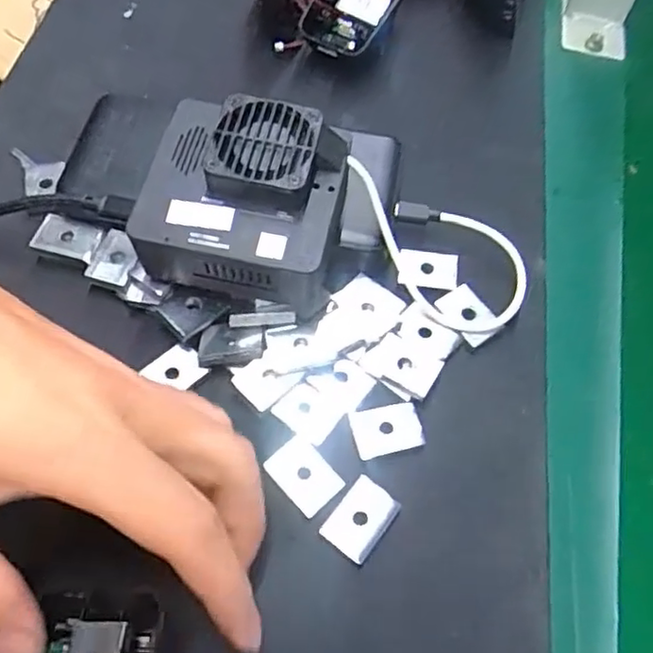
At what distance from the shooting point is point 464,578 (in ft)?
0.770

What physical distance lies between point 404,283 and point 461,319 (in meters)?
0.031

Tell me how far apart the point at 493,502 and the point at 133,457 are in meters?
0.142

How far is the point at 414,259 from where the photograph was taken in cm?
30.3

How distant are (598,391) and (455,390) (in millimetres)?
70

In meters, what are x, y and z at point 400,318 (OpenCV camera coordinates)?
(0.033, -0.004, 0.283)

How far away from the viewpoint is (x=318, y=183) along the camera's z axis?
0.836 ft

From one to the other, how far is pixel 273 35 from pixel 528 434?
26.4cm

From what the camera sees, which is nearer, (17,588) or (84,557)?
(17,588)

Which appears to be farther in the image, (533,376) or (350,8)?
(350,8)

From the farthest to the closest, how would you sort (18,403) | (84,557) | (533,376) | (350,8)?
(350,8), (533,376), (84,557), (18,403)

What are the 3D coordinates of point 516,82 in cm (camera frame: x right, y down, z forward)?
(11.2, -14.3, 37.3)

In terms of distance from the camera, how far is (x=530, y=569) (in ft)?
0.781

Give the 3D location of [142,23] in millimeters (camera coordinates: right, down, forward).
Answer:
(-112, -185, 388)

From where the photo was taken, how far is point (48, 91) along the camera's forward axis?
34.4 cm

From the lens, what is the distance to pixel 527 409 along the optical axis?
27.1 cm

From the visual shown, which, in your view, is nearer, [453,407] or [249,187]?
[249,187]

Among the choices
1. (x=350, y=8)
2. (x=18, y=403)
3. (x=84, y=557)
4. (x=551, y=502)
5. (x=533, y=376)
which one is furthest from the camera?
(x=350, y=8)

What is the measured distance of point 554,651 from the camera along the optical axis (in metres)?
0.227

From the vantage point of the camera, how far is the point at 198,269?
255mm

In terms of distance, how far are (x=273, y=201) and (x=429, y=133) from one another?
0.533ft

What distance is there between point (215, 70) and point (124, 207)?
0.136m

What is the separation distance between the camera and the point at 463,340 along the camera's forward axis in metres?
0.285
